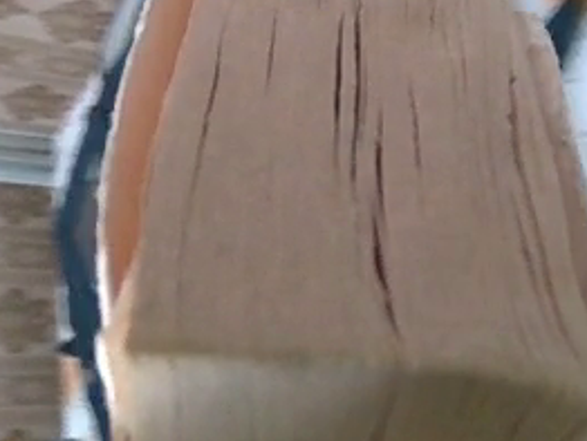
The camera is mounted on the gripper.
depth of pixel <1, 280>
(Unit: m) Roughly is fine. 0.90
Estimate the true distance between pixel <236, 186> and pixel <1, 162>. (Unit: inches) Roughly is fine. 36
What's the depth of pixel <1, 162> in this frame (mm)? 925
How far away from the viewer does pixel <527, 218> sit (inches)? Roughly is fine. 2
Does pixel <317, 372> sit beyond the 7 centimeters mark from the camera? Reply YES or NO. NO
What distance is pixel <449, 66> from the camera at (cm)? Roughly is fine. 6
